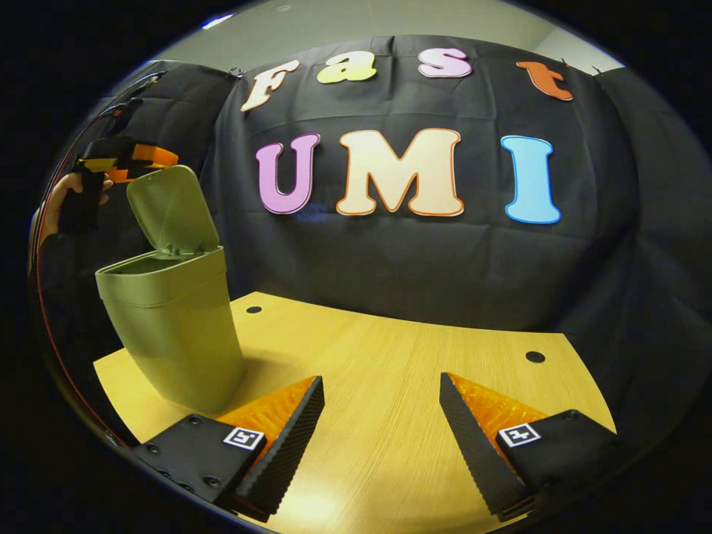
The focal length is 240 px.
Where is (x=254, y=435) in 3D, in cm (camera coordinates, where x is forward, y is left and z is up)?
(6.4, 4.1, -7.0)

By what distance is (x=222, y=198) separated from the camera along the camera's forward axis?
2.880ft

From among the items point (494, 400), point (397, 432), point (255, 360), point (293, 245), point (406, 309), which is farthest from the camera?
point (293, 245)

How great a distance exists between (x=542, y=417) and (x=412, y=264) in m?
0.614

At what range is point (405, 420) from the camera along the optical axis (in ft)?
1.004

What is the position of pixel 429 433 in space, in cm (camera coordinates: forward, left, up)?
(27.0, -10.5, -28.0)

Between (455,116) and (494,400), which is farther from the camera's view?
(455,116)

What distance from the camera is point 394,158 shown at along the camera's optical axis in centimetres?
62.0

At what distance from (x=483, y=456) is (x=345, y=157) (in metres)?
0.775

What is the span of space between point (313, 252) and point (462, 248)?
45.6cm

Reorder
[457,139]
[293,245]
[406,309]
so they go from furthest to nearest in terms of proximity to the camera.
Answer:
[293,245] → [406,309] → [457,139]

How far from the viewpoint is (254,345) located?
21.16 inches

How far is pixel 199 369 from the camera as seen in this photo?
0.896 feet

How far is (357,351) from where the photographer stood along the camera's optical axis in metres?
0.524

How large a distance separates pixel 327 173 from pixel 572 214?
2.401 feet

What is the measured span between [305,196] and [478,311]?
2.177ft

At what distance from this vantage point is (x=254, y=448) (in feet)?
0.183

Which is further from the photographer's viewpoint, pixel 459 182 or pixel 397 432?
pixel 459 182

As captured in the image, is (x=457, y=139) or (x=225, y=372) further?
(x=457, y=139)

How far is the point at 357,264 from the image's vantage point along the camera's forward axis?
73.4 centimetres

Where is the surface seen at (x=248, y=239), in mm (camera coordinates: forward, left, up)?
(882, 420, 131)

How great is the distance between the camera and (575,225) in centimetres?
45.7

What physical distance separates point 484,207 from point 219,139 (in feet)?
3.463
